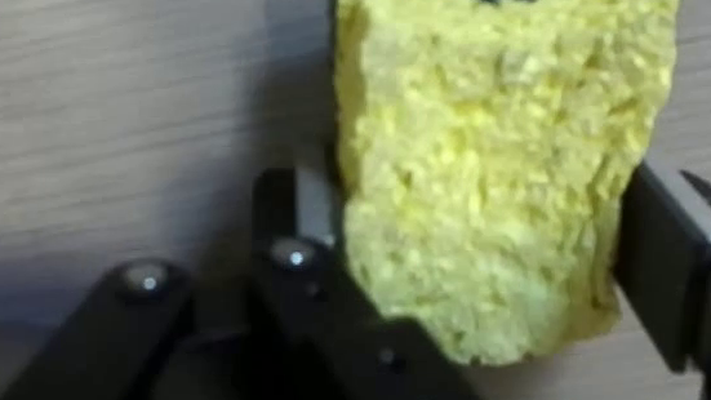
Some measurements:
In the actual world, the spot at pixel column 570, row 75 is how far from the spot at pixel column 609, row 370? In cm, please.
8.2 centimetres
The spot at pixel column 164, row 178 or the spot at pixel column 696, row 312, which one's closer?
the spot at pixel column 696, row 312
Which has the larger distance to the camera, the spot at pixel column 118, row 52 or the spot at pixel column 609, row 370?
the spot at pixel column 609, row 370
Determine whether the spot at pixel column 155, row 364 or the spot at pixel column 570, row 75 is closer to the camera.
the spot at pixel column 155, row 364
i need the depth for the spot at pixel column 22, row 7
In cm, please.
15.0 centimetres
